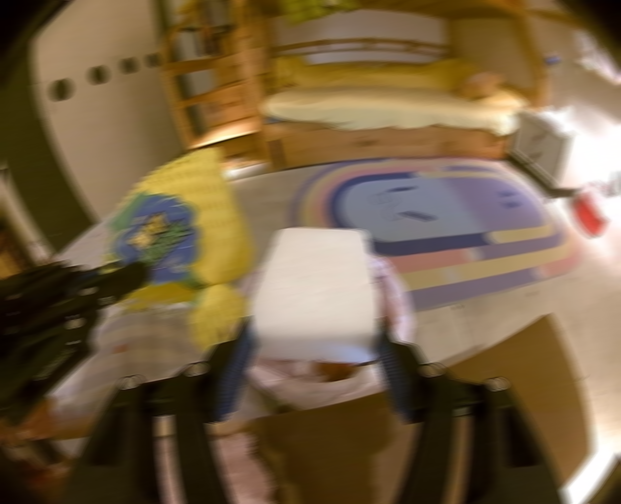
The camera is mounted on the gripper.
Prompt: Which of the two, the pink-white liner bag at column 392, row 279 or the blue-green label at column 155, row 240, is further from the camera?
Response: The pink-white liner bag.

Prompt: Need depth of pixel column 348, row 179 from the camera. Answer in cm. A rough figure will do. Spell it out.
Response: One hundred ten centimetres.

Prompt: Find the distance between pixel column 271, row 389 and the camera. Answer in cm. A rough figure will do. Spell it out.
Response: Twenty-eight centimetres.

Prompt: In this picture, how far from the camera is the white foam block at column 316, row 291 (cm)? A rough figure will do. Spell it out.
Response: Twelve centimetres.

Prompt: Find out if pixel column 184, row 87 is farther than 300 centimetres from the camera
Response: Nope.

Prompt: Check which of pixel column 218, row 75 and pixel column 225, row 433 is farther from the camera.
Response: Pixel column 218, row 75.

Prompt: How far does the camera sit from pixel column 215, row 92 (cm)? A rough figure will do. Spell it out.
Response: One hundred seventeen centimetres.

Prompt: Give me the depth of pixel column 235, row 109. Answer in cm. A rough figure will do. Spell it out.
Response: One hundred twenty-eight centimetres.

